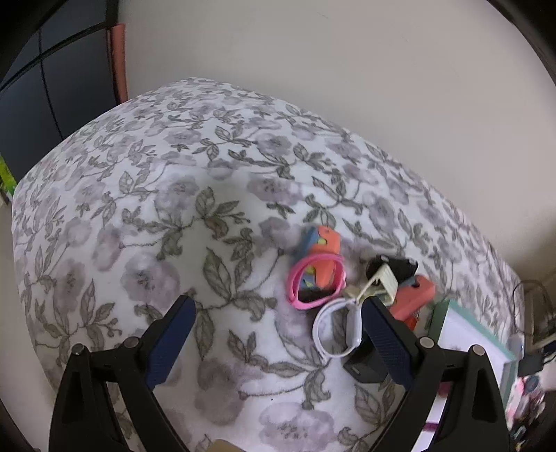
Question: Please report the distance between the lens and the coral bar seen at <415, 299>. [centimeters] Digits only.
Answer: 18.8

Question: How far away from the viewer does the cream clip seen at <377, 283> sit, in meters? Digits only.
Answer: 0.184

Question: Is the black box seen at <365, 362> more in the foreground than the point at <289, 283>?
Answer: yes

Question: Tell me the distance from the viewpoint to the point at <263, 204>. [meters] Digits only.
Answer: 0.269

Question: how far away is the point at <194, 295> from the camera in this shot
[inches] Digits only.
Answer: 7.7

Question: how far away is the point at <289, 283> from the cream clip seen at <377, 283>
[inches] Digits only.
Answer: 3.3

